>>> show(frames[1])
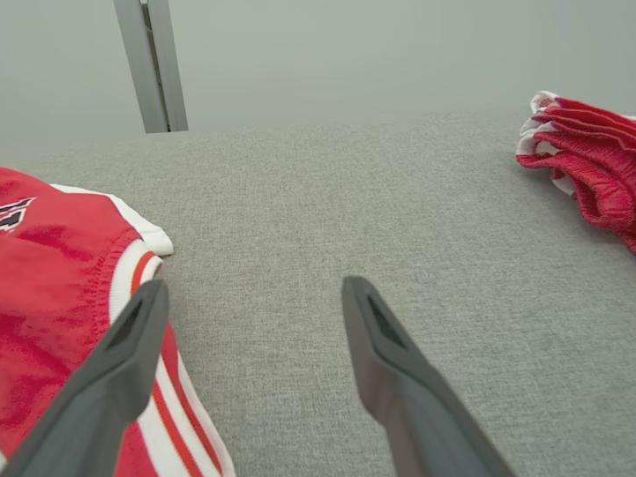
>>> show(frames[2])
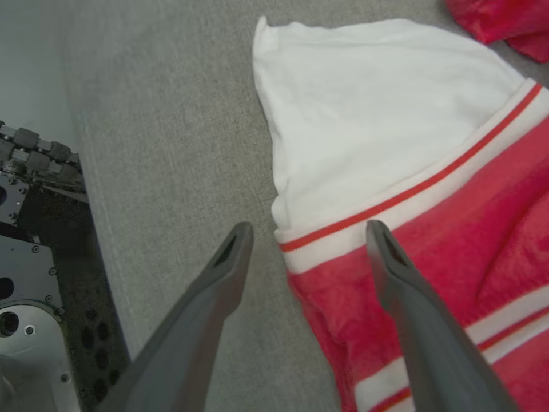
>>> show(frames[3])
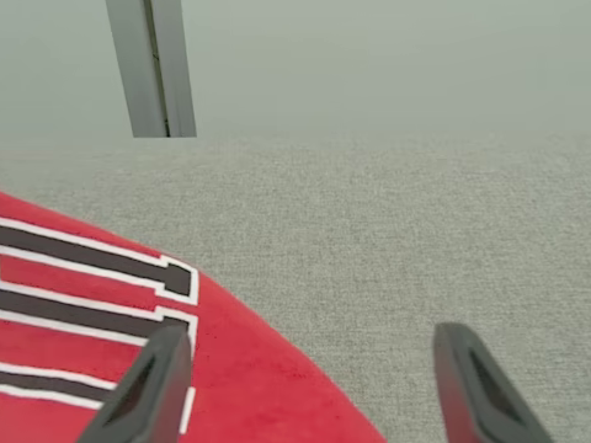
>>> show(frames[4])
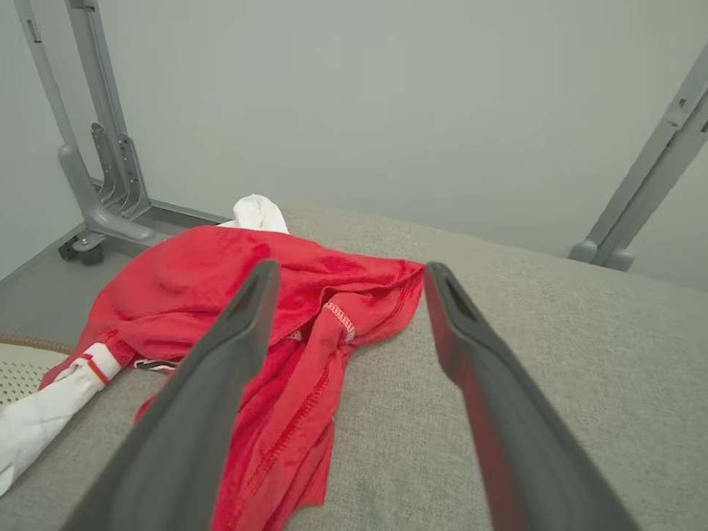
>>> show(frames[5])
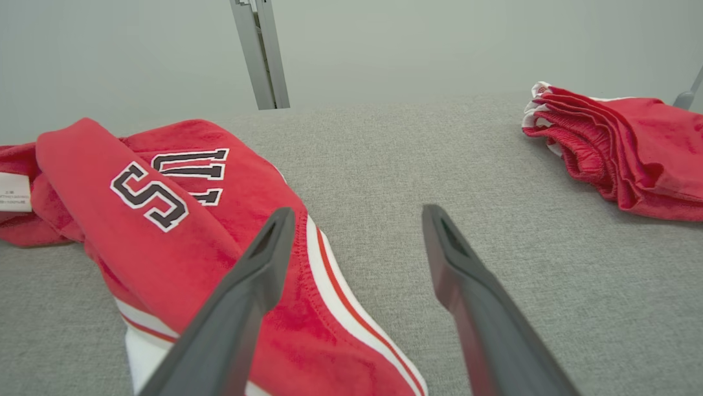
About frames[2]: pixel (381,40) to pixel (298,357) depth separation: 0.02 m
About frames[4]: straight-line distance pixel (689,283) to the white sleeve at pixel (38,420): 0.96 m
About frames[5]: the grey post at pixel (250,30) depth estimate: 0.64 m
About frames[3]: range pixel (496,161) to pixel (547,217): 0.08 m
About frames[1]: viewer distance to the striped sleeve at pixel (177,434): 0.14 m
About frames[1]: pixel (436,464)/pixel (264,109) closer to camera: pixel (436,464)
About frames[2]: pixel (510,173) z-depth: 0.11 m
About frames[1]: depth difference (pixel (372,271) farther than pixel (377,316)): 0.15 m
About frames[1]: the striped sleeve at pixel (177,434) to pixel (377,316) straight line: 0.09 m
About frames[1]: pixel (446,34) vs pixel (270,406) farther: pixel (446,34)
